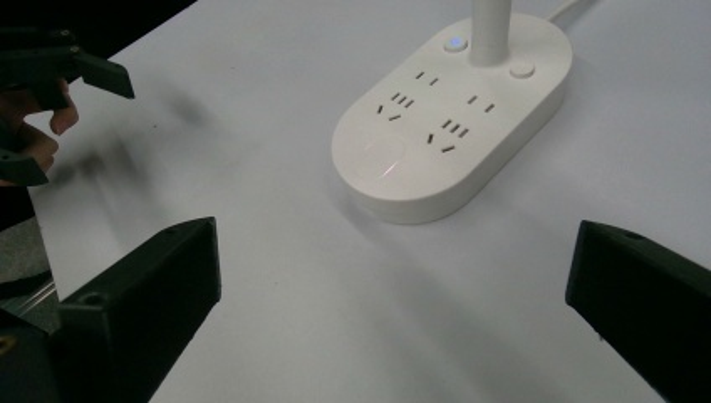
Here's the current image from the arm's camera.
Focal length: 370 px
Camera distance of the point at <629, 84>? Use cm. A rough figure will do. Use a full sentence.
The range from the camera to the point at <629, 84> is 24 cm.

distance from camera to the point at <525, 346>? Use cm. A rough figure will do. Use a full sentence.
The point at <525, 346> lies at roughly 18 cm from the camera.

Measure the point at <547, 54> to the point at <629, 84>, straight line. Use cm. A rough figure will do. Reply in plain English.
Straight-line distance, the point at <547, 54> to the point at <629, 84>: 6 cm.

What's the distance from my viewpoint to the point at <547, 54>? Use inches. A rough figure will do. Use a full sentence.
From the viewpoint of this photo, the point at <547, 54> is 9 in away.

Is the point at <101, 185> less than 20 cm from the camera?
No

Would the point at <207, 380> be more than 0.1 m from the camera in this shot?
Yes

